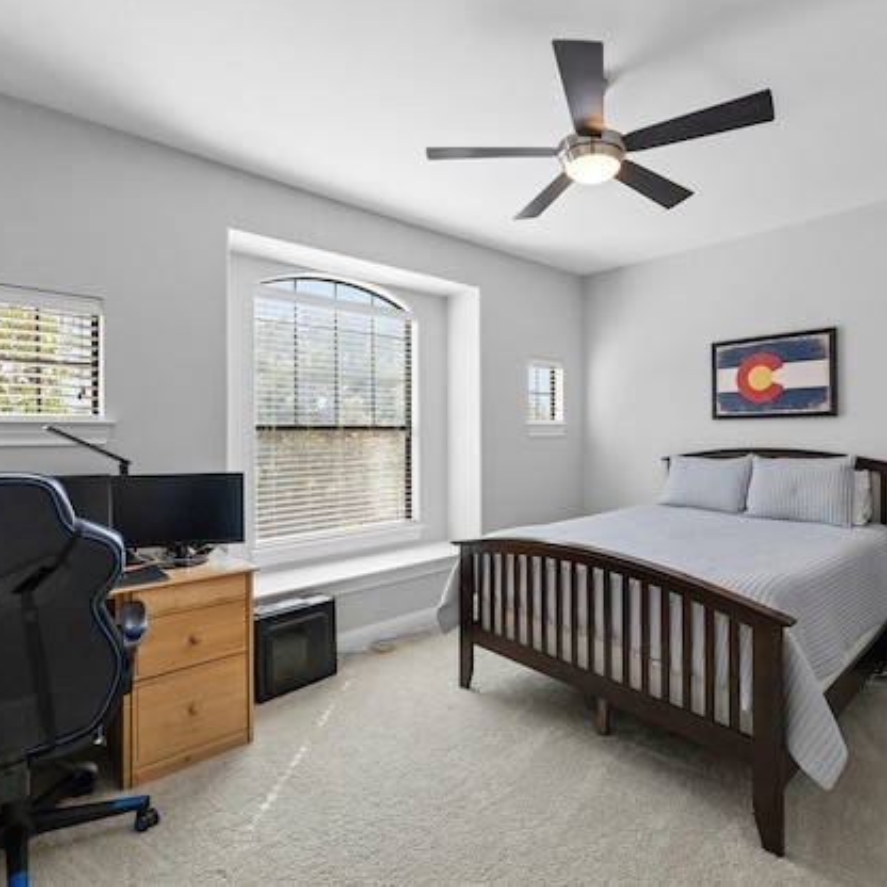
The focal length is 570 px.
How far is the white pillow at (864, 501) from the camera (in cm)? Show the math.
Opposite edges: (862, 469), (862, 526)
True size ≈ 33.4 cm
Size in the image = 526 - 469 = 57 px
Distance from the camera = focal length · true size / size in the image = 570 · 33.4 / 57 = 334.0 cm
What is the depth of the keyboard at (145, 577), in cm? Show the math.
Opposite edges: (115, 583), (168, 575)
True size ≈ 21.5 cm
Size in the image = √((168 - 115)² + (583 - 575)²) = 54 px
Distance from the camera = focal length · true size / size in the image = 570 · 21.5 / 54 = 226.9 cm
